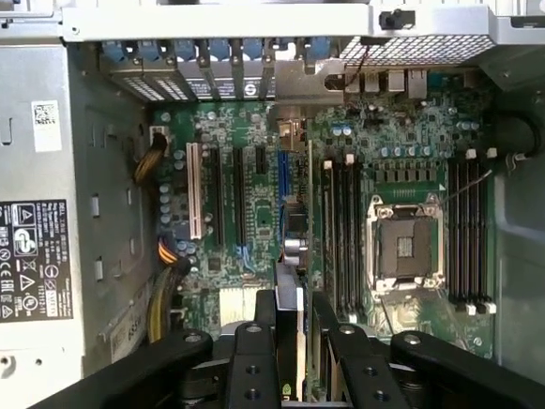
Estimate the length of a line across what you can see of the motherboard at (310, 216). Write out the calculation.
Real span ≈ 31.6 cm
Endpoints: (160, 218), (492, 214)
Span in the image = √((492 - 160)² + (218 - 214)²) = 332 px
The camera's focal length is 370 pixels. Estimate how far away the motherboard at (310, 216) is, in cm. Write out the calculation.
Depth = focal length · real span / span in the image = 370 · 31.6 / 332 = 35.2 cm
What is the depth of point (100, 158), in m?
0.230
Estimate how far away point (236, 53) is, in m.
0.228
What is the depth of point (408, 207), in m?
0.350
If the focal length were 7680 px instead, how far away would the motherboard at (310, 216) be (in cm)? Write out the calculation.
Depth = focal length · real span / span in the image = 7680 · 31.6 / 332 = 731.0 cm
